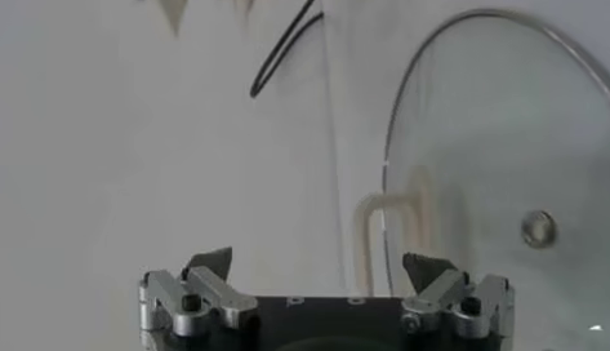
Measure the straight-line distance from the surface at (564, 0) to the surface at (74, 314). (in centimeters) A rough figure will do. 64 cm.
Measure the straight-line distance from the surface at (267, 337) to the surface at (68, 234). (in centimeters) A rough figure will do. 53 cm.
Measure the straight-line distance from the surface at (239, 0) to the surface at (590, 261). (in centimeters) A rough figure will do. 28 cm.
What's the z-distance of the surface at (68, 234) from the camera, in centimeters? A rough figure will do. 58 cm.
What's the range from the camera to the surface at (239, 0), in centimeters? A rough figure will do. 32 cm.
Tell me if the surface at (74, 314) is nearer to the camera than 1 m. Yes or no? Yes.
